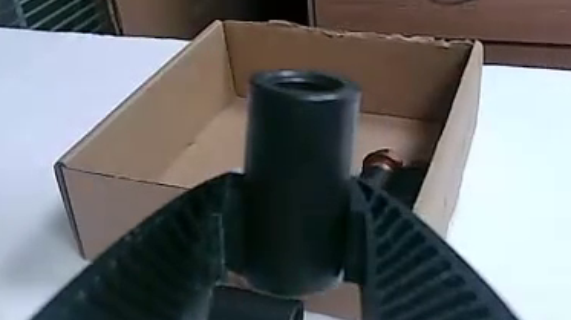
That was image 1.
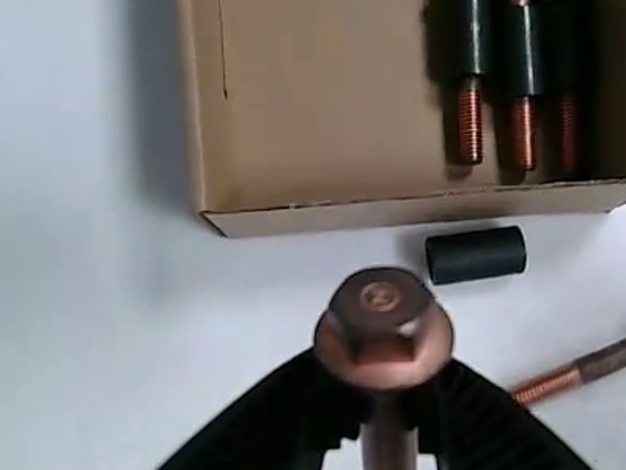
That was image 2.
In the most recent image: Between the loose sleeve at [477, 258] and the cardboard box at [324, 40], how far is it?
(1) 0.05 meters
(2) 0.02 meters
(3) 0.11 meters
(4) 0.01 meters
3
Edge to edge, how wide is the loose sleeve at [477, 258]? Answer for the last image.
0.02 meters.
